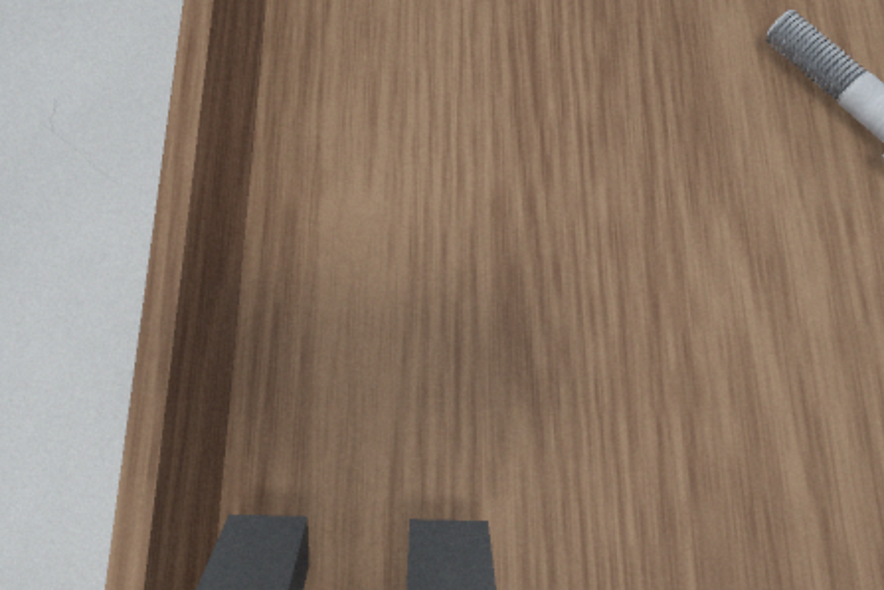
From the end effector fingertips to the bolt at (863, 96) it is 13.2 centimeters.
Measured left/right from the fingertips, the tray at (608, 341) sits 4.8 centimeters right.
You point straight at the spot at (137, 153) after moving 6.2 centimeters left and 5.2 centimeters up.
